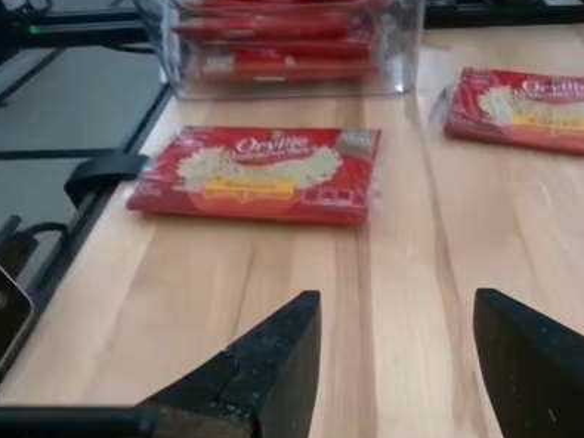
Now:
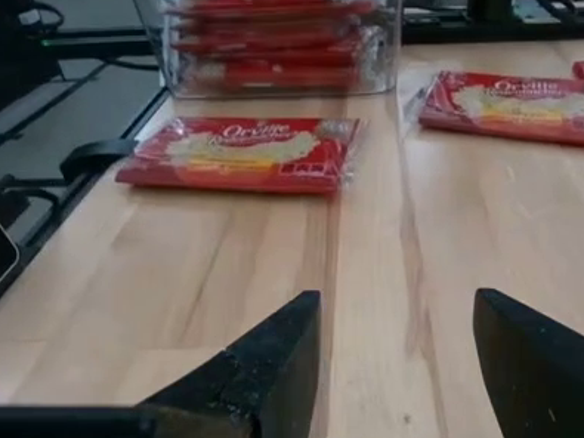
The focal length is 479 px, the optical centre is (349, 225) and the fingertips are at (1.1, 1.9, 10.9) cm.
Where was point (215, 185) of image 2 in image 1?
[234, 214]
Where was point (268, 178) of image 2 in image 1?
[290, 207]
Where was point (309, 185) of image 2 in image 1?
[336, 216]
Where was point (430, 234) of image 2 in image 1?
[466, 268]
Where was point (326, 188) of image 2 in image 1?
[353, 219]
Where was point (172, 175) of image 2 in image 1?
[187, 203]
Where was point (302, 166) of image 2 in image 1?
[326, 193]
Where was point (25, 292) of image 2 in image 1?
[45, 345]
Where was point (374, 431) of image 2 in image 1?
out of view
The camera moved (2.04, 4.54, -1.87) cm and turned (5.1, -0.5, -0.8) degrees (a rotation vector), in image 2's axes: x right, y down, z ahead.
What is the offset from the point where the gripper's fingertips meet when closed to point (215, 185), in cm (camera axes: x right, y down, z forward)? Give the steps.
Match in image 1: (234, 214)
Lens distortion: small
Corrected for the turn = (234, 214) rotated by (-5.1, 0.5, 0.8) degrees = (238, 255)
Parallax in y = 255 − 185 = 70 px
Pixels from centre = 255 − 225 = 30 px
Depth = (focal length × move down − pixels from centre × move ahead) / parallax = (479 × 4.54 − 30 × (-1.87)) / 70 = (2174.66 − (-56.1)) / 70 = 2230.76 / 70 = 31.9 cm
Right of the camera = (x − centre x) × depth / focal length = (215 − 349) × 31.9 / 479 = -8.9 cm
Down from the camera = (y − centre y) × depth / focal length = (185 − 225) × 31.9 / 479 = -2.7 cm
Offset = (right, down, depth) − fingertips = (-8.9, -2.7, 31.9) − (1.1, 1.9, 10.9) = (-10.0, -4.6, 21.0) cm
Between the fingers? no
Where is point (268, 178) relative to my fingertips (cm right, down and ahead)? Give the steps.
Match in image 1: (290, 207)
Lens distortion: small
Corrected for the turn = (290, 207) rotated by (-5.1, 0.5, 0.8) degrees = (294, 249)
Parallax in y = 249 − 178 = 71 px
Pixels from centre = 249 − 225 = 24 px
Depth = (focal length × move down − pixels from centre × move ahead) / parallax = (479 × 4.54 − 24 × (-1.87)) / 71 = (2174.66 − (-44.88)) / 71 = 2219.54 / 71 = 31.3 cm
Right of the camera = (x − centre x) × depth / focal length = (268 − 349) × 31.3 / 479 = -5.3 cm
Down from the camera = (y − centre y) × depth / focal length = (178 − 225) × 31.3 / 479 = -3.1 cm
Offset = (right, down, depth) − fingertips = (-5.3, -3.1, 31.3) − (1.1, 1.9, 10.9) = (-6.4, -5.0, 20.4) cm
Between the fingers? no
